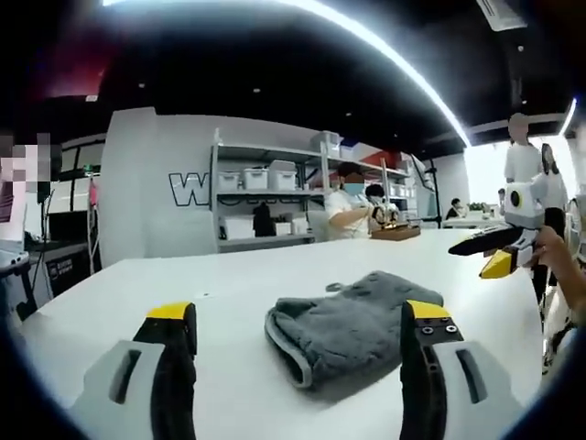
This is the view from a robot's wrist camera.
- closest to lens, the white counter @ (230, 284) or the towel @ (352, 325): towel
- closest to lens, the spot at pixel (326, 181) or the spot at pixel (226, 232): spot at pixel (226, 232)
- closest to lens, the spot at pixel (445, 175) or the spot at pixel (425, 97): spot at pixel (425, 97)
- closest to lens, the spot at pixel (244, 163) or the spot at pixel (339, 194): spot at pixel (339, 194)
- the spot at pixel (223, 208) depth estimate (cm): 260
